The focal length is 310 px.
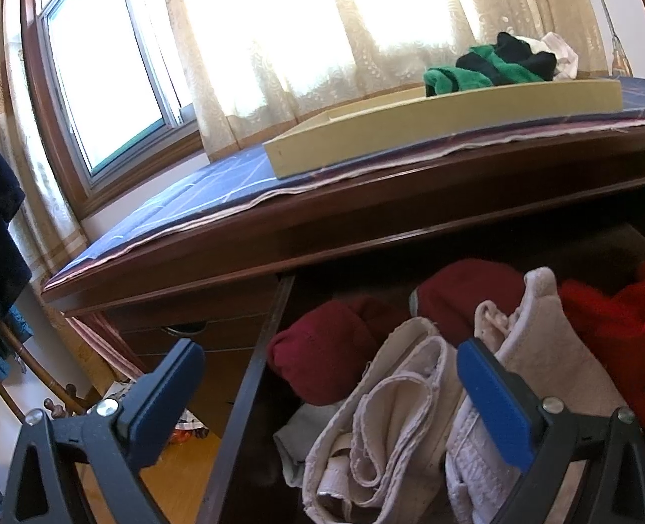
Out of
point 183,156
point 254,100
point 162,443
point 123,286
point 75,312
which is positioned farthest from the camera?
point 183,156

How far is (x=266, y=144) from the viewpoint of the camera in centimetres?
21.9

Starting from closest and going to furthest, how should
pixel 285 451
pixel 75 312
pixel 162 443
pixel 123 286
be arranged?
pixel 162 443
pixel 285 451
pixel 123 286
pixel 75 312

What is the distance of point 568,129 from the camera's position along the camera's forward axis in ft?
0.45

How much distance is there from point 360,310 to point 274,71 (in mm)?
663

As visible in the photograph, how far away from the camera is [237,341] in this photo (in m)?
0.33

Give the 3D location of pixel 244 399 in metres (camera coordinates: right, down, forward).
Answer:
(-0.043, 0.075, 0.151)

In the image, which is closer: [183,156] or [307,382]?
[307,382]

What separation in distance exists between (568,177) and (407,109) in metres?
0.12

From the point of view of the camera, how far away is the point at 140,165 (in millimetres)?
845

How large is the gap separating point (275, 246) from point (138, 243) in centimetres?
12.7

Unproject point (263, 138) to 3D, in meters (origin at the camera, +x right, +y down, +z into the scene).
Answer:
(-0.151, -0.313, 0.727)

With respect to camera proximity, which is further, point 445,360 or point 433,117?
point 433,117

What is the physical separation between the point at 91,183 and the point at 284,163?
1225 millimetres

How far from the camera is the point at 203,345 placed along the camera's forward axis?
0.34 m

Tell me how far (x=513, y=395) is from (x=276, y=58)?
2.485 ft

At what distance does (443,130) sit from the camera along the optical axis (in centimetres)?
18.2

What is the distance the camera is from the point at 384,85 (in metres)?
0.61

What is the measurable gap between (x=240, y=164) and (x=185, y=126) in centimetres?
53.4

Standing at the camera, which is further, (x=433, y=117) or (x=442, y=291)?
(x=442, y=291)

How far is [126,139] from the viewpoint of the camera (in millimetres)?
894

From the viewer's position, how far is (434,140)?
181mm

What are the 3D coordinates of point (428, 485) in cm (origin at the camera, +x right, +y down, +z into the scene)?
(4.2, 9.1, 9.5)
